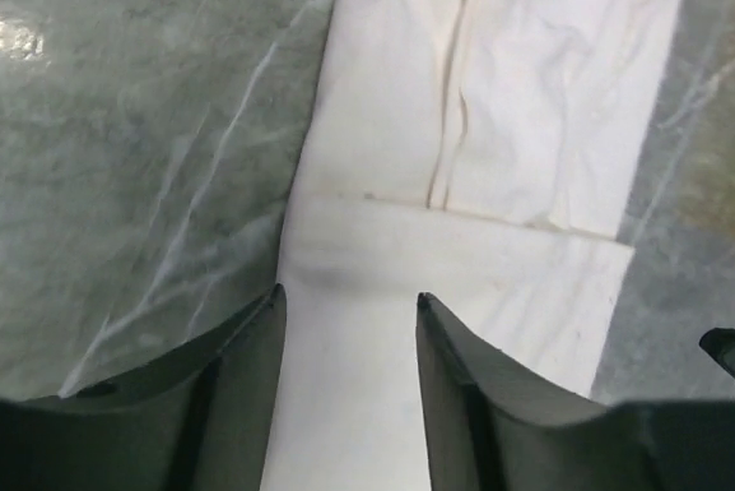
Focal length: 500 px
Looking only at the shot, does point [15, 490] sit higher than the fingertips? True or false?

false

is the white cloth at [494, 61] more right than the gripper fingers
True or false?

true

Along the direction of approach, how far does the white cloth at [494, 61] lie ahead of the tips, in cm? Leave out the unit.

13.7

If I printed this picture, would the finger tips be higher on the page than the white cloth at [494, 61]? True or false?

false

